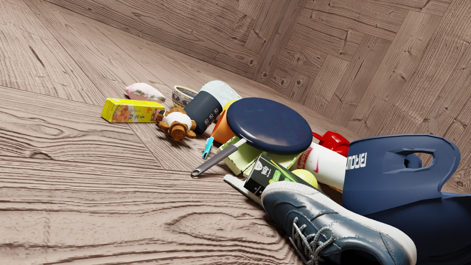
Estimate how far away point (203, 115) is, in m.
0.77
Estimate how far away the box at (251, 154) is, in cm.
71.2
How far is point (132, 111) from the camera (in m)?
0.68
